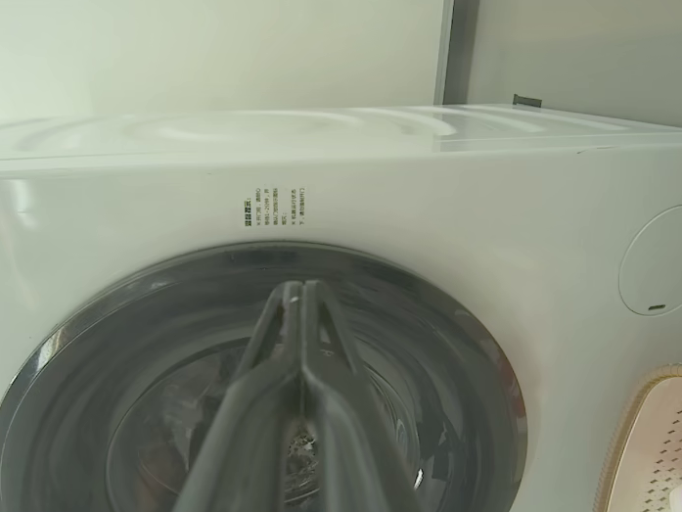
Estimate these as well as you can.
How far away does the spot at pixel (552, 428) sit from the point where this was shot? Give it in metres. I'd estimate 0.513 m.
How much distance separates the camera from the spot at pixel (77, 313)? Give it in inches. 14.8 in.
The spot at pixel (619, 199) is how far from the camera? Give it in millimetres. I'd say 450 mm.
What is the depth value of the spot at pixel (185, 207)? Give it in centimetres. I'd say 38.2 cm.
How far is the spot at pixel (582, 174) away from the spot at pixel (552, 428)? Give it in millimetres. Close to 267 mm.
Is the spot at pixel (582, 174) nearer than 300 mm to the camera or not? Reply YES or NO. NO
